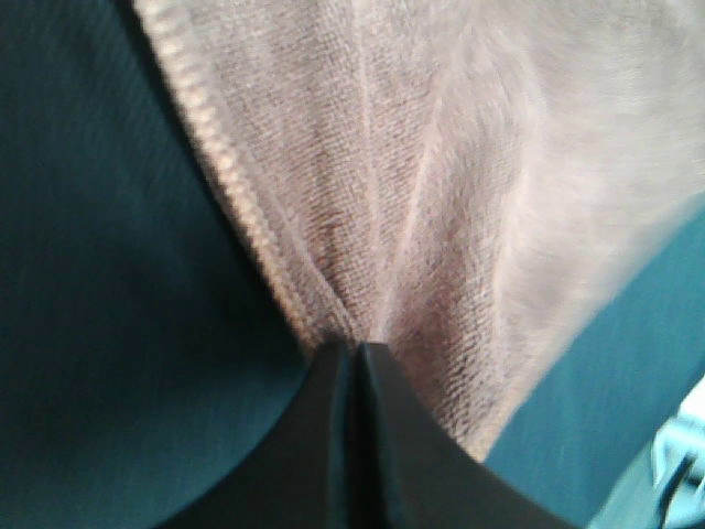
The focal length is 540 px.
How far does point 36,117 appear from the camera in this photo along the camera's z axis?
94mm

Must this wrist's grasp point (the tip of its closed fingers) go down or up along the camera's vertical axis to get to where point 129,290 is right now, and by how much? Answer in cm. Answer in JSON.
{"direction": "up", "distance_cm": 2.2}

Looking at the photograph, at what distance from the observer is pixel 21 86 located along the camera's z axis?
0.092 metres

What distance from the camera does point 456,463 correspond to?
0.074 m

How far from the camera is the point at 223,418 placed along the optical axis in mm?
123

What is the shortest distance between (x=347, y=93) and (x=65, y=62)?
6.2 cm

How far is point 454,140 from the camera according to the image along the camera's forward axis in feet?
0.524

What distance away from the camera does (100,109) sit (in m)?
0.100

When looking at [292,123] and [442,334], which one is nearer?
[292,123]

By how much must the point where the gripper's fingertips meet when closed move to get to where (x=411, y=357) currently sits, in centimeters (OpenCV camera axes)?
(1.7, 0.0, 2.8)

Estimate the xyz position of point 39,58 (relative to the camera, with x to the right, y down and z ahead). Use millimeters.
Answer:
(-53, -31, 93)

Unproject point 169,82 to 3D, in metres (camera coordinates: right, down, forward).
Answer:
(-0.036, -0.031, 0.107)

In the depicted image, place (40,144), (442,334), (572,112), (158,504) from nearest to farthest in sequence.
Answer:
(40,144) < (158,504) < (442,334) < (572,112)

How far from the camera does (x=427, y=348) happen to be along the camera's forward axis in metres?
0.150

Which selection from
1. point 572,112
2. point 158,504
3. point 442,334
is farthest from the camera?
point 572,112

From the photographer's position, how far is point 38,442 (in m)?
0.099

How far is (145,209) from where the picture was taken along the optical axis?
0.351 feet

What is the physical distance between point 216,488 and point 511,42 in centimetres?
15.8

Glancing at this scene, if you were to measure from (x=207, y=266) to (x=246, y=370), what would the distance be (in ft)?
0.088

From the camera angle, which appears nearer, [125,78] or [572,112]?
[125,78]

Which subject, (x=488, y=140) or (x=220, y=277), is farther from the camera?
(x=488, y=140)

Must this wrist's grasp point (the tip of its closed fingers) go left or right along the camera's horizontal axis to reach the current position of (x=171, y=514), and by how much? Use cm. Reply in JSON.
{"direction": "left", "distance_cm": 3.8}

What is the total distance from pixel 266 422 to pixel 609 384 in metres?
0.181

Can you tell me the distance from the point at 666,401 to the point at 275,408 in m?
0.250

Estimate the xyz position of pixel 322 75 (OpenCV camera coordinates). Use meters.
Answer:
(-0.007, -0.039, 0.129)

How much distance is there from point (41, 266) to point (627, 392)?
0.837 feet

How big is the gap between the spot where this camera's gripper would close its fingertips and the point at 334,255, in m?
0.031
